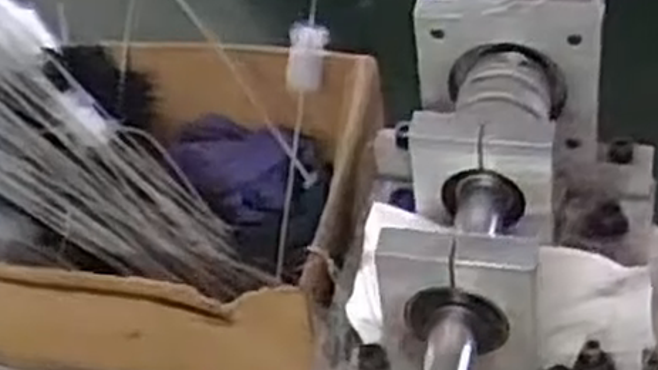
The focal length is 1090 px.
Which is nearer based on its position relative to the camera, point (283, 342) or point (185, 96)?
point (283, 342)

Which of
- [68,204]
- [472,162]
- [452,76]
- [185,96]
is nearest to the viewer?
[472,162]

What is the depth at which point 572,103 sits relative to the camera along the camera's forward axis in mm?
522

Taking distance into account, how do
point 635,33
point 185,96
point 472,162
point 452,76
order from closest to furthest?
point 472,162 < point 452,76 < point 185,96 < point 635,33

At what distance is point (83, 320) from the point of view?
562 mm

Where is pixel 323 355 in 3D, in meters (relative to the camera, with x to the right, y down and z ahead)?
(-0.003, 0.080, 0.511)

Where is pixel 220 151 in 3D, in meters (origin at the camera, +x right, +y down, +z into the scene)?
(-0.064, -0.020, 0.656)

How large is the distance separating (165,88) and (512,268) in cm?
35.2

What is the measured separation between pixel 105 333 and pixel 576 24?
11.10 inches

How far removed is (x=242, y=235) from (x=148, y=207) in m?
0.055

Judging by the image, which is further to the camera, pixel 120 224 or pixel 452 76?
pixel 120 224

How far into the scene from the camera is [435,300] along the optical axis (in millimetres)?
420

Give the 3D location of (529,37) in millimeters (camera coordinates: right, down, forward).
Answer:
(93, -68, 502)

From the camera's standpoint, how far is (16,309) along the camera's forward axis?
1.852 feet

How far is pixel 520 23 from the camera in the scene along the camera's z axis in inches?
19.62

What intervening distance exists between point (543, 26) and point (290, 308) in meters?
0.176

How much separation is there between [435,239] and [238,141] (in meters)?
0.269

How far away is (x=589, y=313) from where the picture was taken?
1.598ft

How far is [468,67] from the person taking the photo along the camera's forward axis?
51.5 cm

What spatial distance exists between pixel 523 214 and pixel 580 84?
78 mm

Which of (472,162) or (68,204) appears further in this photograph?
(68,204)

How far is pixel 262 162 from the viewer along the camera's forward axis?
0.654 m

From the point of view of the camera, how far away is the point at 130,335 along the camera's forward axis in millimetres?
560
